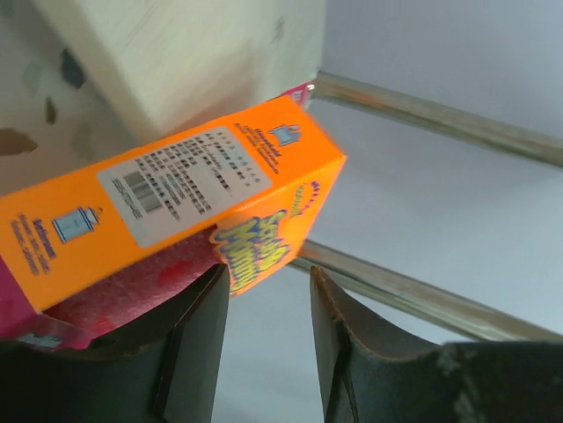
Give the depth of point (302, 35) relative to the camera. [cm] 24.2 centimetres.
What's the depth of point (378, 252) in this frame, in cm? 39.8 centimetres.
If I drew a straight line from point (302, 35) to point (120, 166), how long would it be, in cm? 18.2 centimetres.
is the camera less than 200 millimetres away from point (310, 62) No.
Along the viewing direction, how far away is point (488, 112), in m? 0.324 metres.
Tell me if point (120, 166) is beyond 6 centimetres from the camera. Yes.
